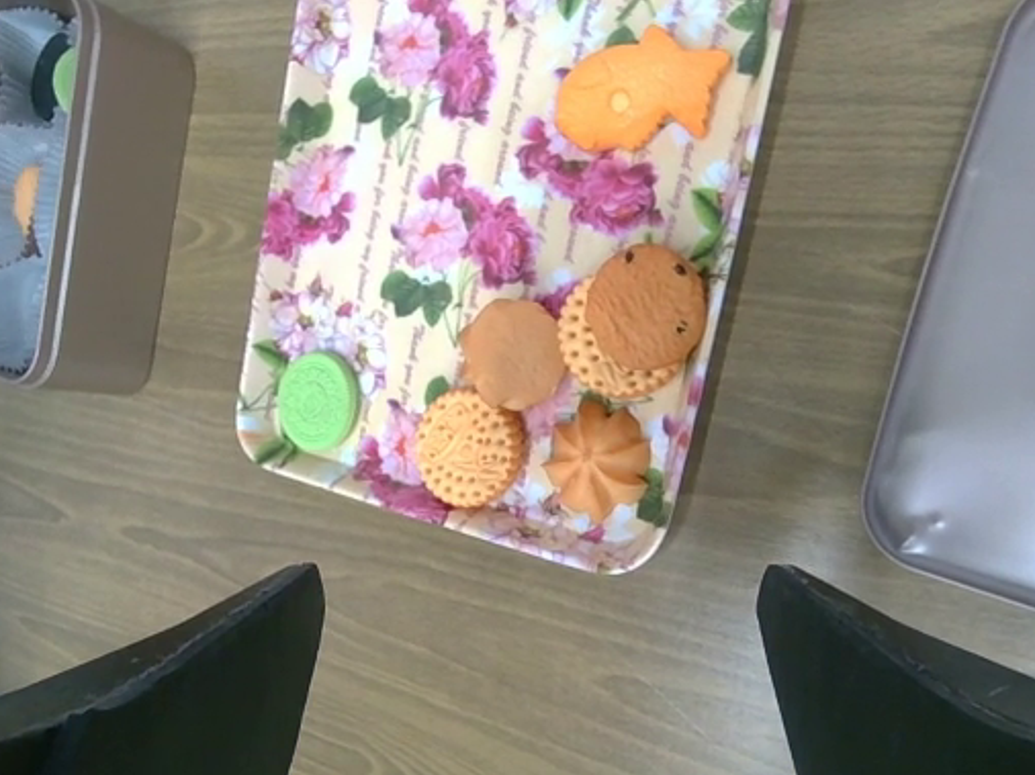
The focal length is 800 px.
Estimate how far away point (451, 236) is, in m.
0.329
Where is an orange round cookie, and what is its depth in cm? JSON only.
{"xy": [473, 450], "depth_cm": 31.8}
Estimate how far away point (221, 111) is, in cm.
39.2
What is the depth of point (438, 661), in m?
0.347
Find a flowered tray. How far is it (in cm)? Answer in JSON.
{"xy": [432, 195], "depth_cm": 33.3}
